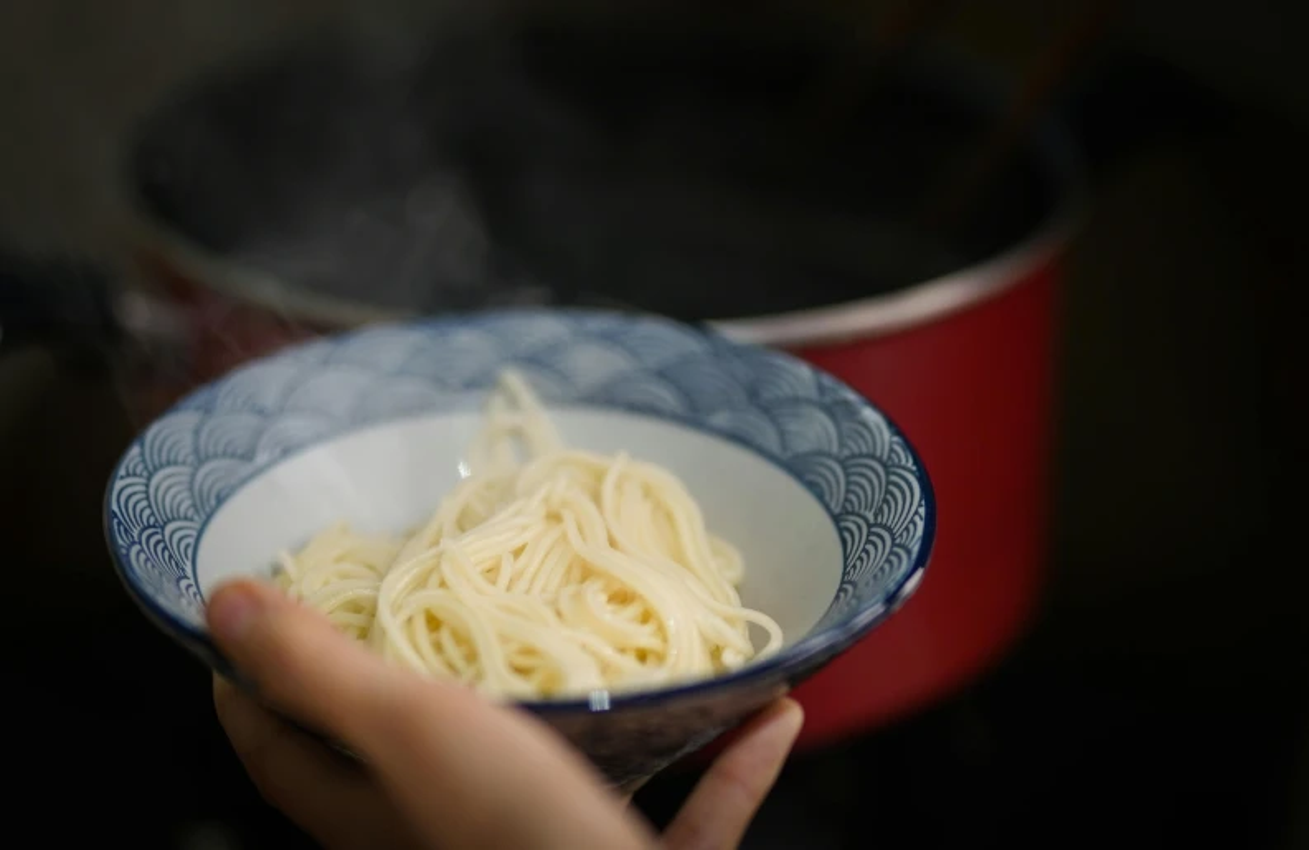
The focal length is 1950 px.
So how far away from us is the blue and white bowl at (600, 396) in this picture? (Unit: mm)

Around 418 millimetres

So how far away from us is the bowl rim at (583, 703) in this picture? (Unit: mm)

Around 321 millimetres

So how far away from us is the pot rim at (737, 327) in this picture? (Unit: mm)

Around 458 millimetres

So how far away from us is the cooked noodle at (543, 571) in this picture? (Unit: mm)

Around 379 millimetres

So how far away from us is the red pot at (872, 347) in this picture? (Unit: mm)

Around 470 millimetres

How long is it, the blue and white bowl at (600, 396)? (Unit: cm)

Around 16.4 centimetres

